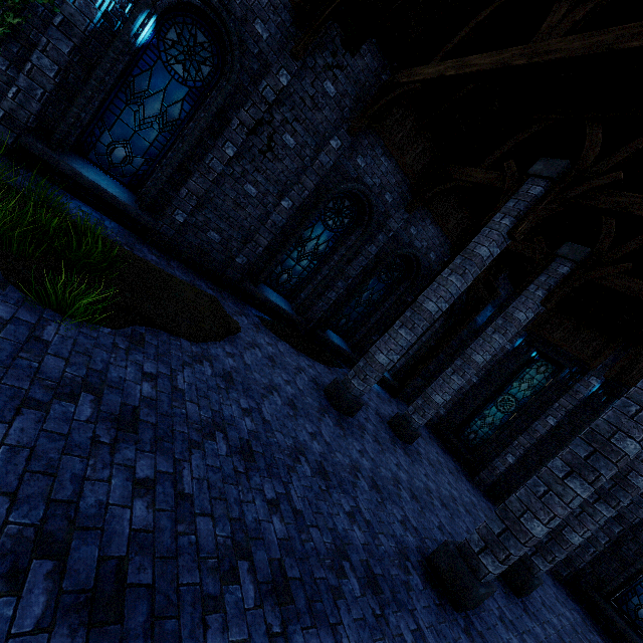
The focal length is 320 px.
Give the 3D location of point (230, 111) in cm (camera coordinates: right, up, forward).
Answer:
(-201, 464, 709)

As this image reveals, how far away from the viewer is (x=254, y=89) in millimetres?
7047

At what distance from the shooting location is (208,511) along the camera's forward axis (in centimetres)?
300

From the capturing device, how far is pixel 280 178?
8.20m

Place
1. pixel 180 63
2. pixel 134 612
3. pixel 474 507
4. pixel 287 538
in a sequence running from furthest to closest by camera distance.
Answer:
pixel 474 507, pixel 180 63, pixel 287 538, pixel 134 612

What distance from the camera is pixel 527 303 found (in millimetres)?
8906

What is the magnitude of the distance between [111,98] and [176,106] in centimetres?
122

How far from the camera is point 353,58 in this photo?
7.51 m

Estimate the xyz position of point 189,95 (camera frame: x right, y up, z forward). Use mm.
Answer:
(-2878, 4914, 7004)

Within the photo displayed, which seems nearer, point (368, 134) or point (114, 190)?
point (114, 190)

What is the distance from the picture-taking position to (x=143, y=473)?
112 inches

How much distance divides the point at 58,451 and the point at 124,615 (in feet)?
4.11

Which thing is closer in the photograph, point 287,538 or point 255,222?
point 287,538

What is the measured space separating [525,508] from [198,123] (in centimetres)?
911

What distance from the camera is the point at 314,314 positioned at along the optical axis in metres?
10.7

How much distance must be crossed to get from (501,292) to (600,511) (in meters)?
9.67

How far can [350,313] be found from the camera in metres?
11.9

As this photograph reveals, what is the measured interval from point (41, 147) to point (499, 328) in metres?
11.2

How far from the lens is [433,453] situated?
1112 centimetres

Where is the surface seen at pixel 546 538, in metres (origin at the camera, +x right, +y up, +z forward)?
(4.56, -4.40, 6.53)

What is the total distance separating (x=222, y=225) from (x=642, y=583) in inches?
581

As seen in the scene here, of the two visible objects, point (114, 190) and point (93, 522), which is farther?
point (114, 190)

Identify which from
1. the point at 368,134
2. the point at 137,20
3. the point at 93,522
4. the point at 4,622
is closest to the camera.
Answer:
the point at 4,622
